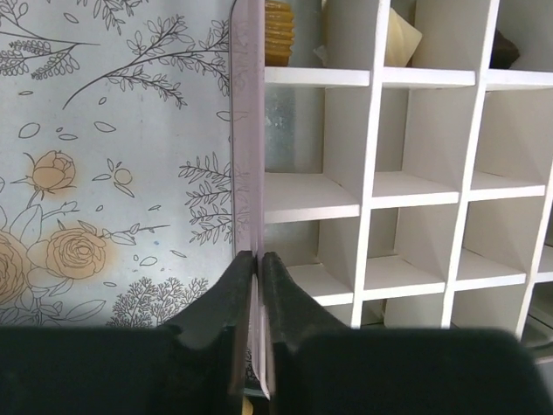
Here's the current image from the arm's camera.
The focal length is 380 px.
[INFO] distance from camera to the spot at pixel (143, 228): 18.0 centimeters
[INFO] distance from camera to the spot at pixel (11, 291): 17.1 centimeters
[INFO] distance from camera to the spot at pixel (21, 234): 16.6 centimeters
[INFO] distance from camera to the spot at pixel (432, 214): 17.4 centimeters
